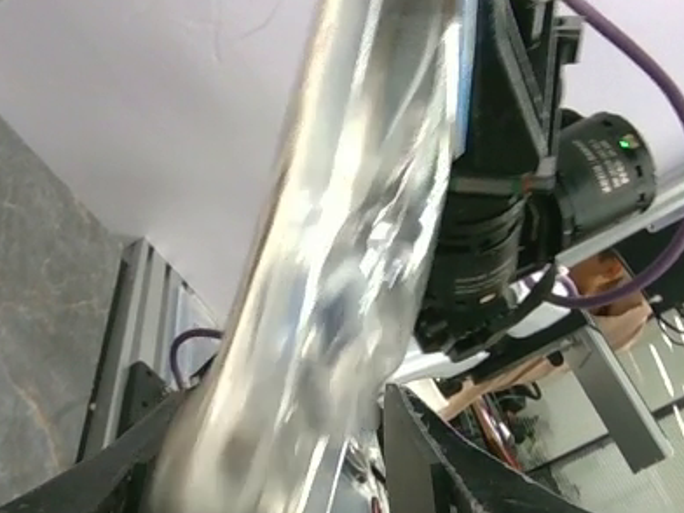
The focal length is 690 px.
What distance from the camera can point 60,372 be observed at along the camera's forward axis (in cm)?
48.3

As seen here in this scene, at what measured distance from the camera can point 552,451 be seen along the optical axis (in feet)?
13.659

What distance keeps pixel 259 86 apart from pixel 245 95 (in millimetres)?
16

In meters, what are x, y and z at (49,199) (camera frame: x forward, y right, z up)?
(0.613, -0.267, 0.052)

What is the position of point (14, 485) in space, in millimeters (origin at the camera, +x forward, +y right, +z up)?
(382, -194, -136)

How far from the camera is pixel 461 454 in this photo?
0.101 m

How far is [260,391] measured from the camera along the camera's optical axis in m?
0.089

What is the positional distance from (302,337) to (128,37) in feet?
2.020

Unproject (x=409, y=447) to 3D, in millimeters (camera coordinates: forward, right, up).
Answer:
(111, 11, -31)

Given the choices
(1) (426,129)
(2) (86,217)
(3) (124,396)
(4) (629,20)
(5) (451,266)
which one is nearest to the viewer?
(1) (426,129)

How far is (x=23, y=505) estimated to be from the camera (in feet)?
0.265

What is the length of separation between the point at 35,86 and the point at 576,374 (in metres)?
0.836

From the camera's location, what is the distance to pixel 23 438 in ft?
1.347

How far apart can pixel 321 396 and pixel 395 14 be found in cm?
6.2

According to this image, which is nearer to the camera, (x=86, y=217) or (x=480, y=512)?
(x=480, y=512)

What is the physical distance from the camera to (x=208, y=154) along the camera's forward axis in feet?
2.354

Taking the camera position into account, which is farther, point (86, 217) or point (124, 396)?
point (86, 217)

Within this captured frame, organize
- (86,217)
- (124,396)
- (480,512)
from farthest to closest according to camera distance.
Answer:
(86,217), (124,396), (480,512)

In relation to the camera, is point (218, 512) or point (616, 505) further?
point (616, 505)

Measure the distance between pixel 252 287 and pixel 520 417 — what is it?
450.2 centimetres

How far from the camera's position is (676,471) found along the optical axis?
13.300ft

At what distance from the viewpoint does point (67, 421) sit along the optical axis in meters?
0.460

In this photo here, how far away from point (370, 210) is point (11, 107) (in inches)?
24.60
